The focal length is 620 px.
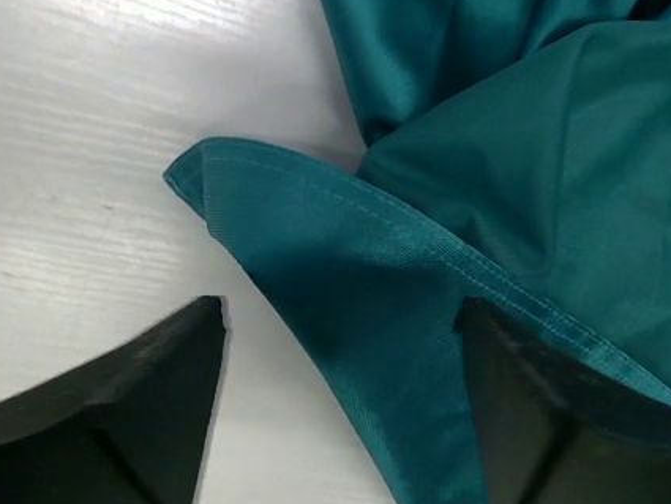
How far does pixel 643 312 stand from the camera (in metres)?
0.222

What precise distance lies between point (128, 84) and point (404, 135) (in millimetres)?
85

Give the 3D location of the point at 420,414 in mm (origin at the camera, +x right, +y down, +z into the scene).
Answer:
(24, 46, 174)

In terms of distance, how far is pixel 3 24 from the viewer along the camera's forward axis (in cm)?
17.9

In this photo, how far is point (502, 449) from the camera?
104mm

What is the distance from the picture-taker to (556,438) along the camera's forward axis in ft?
0.244

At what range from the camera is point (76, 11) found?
0.180 m

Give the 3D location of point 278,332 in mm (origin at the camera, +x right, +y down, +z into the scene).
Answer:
(-19, 28, 217)

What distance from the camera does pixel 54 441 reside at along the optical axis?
71 millimetres

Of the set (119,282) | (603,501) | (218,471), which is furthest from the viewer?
(218,471)

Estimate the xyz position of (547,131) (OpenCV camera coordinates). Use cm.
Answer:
(5.6, -3.1, 15.8)

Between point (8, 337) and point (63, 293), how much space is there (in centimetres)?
2.4

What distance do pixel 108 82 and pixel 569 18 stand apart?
14.1cm

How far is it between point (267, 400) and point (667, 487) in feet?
0.608

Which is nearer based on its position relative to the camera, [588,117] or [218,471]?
[588,117]

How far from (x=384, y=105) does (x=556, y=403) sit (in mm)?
126

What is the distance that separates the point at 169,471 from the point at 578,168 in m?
0.153

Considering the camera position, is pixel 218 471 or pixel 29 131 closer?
pixel 29 131

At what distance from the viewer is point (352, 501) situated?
0.786 feet

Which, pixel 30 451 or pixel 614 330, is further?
pixel 614 330

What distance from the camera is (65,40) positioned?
182mm

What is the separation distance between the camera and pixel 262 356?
0.716 ft

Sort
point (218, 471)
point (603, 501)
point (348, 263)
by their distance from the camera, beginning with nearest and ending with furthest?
point (603, 501) → point (348, 263) → point (218, 471)
